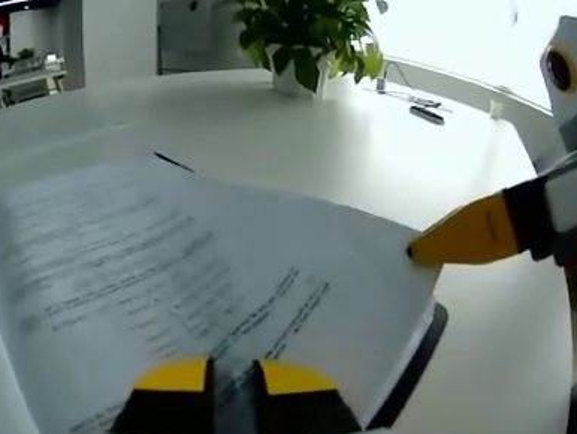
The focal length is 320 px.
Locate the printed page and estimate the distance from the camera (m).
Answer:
(157, 262), 0.163 m

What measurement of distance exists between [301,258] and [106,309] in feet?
0.352

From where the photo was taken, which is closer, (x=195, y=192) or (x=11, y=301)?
(x=11, y=301)

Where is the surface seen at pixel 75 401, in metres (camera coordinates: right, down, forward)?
(-0.078, 0.072, 0.084)

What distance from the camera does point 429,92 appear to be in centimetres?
190.6

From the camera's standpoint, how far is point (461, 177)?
0.386 meters

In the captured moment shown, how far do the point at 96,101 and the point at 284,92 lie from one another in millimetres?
444

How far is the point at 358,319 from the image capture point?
0.141 metres

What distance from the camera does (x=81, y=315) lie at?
12.0 centimetres

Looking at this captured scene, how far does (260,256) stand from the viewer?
0.178m

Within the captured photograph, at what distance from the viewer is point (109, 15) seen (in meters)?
1.910

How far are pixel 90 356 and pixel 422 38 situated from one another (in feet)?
7.736

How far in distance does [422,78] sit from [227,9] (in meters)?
1.942

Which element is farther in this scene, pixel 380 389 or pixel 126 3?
pixel 126 3

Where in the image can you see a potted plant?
[305, 23]

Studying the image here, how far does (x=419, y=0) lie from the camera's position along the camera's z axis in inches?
65.95

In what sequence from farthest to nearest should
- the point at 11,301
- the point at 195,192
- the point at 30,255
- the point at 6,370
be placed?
1. the point at 195,192
2. the point at 30,255
3. the point at 11,301
4. the point at 6,370

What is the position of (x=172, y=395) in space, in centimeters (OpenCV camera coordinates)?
(-3.1, 5.1, 7.4)

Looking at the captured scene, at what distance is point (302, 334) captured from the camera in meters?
0.134
